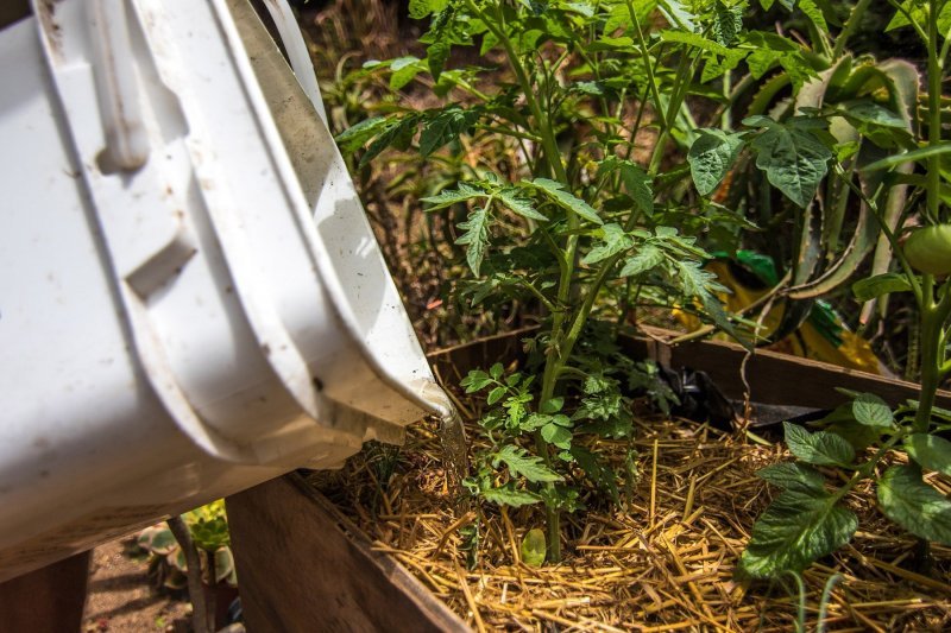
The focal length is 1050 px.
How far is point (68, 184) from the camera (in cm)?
62.8
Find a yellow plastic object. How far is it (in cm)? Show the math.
Location: (803, 336)
Opposite edges: (707, 267), (881, 372)
Size in pixels = sqrt((881 - 707)**2 + (372 - 267)**2) = 203 px
Physical size ~ 21.4 cm
Depth = focal length * physical size / size in pixels = 1050 * 21.4 / 203 = 110.7 cm
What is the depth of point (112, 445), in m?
0.619
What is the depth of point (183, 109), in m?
0.628
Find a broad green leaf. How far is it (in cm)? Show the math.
Location: (797, 533)
Opposite edges: (739, 564), (846, 508)
Size in pixels = sqrt((846 - 739)**2 + (564 - 508)**2) = 121 px
Physical size ~ 8.7 cm
Depth = focal length * physical size / size in pixels = 1050 * 8.7 / 121 = 75.5 cm
